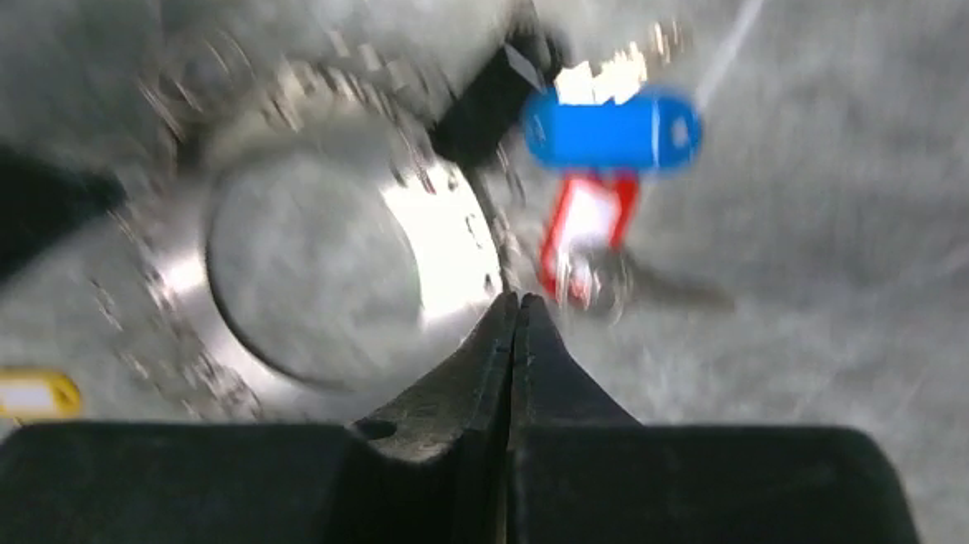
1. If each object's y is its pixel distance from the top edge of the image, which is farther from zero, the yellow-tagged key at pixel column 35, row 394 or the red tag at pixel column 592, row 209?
The yellow-tagged key
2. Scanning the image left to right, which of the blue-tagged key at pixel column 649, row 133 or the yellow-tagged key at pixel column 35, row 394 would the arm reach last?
The blue-tagged key
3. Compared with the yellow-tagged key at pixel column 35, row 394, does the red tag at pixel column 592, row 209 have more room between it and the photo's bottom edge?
Yes
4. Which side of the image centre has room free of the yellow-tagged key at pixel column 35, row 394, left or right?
Right
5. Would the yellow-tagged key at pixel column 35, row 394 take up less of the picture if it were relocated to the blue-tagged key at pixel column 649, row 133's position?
No
